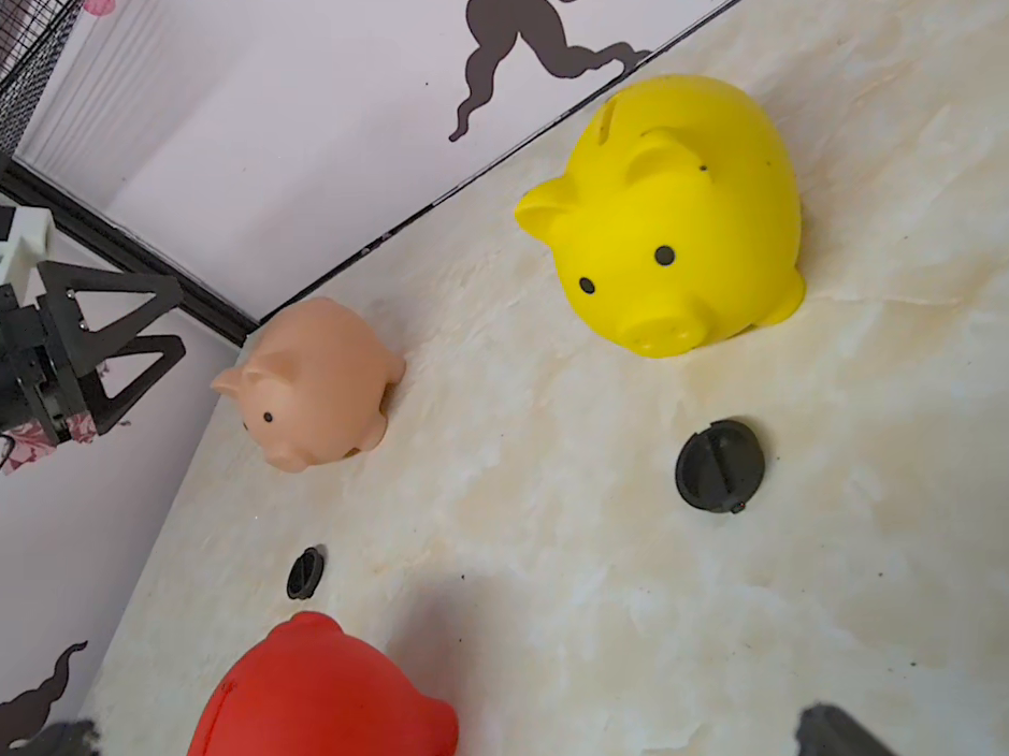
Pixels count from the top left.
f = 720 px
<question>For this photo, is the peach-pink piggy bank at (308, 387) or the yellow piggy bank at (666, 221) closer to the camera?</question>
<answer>The yellow piggy bank is nearer the lens.</answer>
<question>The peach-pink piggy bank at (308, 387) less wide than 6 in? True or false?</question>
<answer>true</answer>
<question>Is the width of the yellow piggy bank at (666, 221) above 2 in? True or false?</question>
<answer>true</answer>
